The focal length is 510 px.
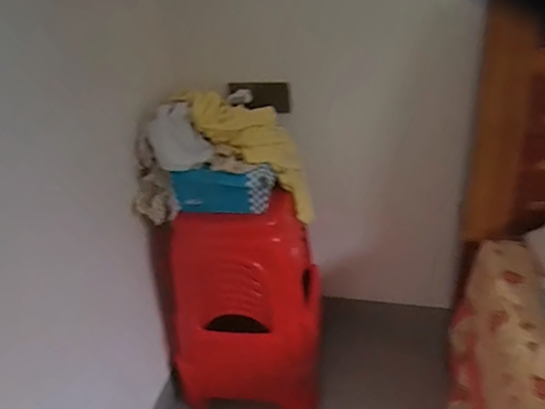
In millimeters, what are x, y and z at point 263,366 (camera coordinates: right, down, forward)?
(-26, 466, 1465)

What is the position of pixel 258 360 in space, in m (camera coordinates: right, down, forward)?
(-0.041, 0.442, 1.444)

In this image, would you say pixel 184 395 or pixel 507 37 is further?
pixel 184 395

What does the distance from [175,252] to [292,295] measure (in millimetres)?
336

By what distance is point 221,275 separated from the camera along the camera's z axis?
4.190ft

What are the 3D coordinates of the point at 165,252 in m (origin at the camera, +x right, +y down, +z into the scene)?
(-0.267, 0.119, 1.274)

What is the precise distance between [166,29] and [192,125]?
1.424ft

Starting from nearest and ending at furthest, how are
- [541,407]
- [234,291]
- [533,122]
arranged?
[541,407], [533,122], [234,291]

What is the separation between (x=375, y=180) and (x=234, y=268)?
642 millimetres

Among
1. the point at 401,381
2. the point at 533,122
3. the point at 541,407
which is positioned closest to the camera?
the point at 541,407

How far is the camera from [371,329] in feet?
5.638

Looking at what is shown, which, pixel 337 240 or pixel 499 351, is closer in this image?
pixel 499 351

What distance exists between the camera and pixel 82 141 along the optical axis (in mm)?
1447

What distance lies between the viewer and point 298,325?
1432 millimetres

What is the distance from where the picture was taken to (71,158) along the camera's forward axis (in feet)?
4.586

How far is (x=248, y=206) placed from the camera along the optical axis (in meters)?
1.194

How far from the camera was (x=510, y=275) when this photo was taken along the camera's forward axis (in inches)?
43.69

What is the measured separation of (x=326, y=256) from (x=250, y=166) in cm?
62.3

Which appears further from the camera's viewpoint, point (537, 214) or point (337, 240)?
point (337, 240)

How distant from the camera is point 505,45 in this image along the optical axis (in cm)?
108.8

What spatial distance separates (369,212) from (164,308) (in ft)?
2.409

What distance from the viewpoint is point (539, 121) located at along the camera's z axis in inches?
44.10

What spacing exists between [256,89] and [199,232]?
1.329ft
